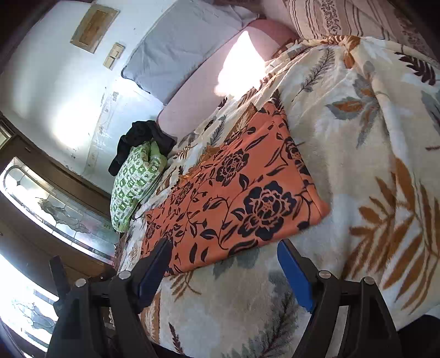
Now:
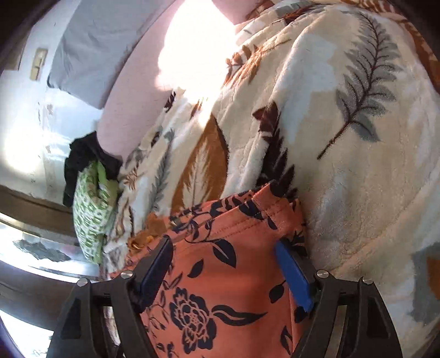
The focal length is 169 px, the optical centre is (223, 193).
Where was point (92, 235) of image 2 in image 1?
[130, 197]
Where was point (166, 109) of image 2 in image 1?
[219, 107]
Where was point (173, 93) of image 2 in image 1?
[225, 98]
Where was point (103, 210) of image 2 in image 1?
[152, 173]
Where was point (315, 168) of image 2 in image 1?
[290, 103]
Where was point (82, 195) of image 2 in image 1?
[135, 160]
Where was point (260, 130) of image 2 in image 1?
[271, 97]
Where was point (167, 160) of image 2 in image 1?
[221, 127]
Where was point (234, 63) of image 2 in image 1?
[263, 81]
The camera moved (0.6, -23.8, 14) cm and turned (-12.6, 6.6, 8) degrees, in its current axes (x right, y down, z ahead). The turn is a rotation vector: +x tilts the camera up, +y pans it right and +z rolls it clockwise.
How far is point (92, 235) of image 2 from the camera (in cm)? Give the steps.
In image 1: (130, 197)
Lens distortion: too large to triangulate
Depth ≈ 53.2 cm
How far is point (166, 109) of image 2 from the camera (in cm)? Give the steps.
In image 1: (219, 107)
Lens distortion: too large to triangulate
Depth ≈ 35.9 cm
